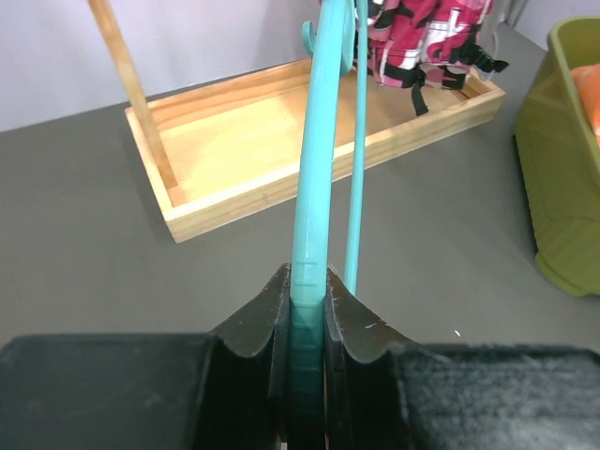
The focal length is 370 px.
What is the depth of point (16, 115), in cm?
60.1
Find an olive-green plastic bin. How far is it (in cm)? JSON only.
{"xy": [562, 187], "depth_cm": 42.0}
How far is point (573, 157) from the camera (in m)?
0.401
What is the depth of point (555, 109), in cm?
45.2
